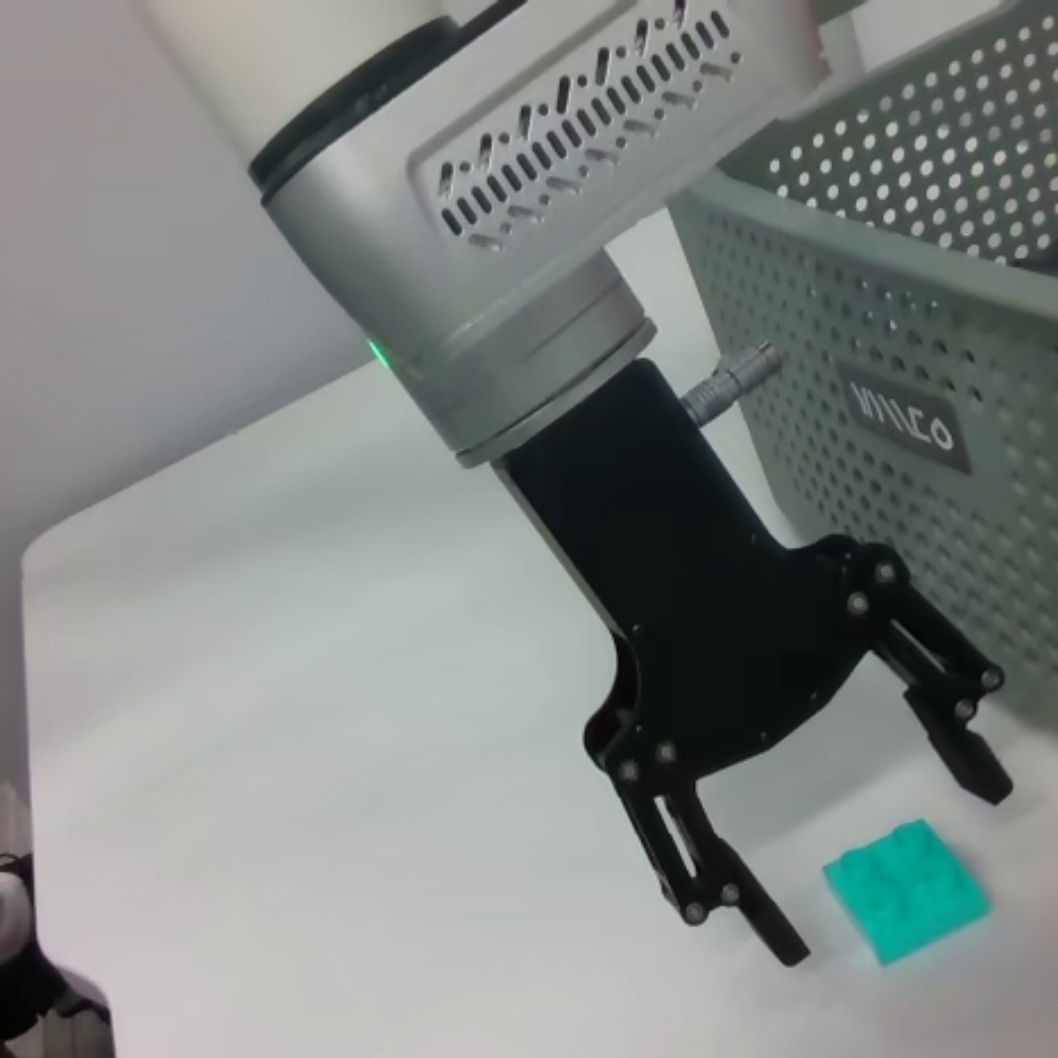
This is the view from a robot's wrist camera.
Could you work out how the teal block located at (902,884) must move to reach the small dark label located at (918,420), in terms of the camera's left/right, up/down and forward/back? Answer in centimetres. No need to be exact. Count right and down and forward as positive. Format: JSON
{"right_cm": 0, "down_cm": -12, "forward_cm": -1}
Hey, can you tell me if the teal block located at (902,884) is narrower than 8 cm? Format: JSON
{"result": true}
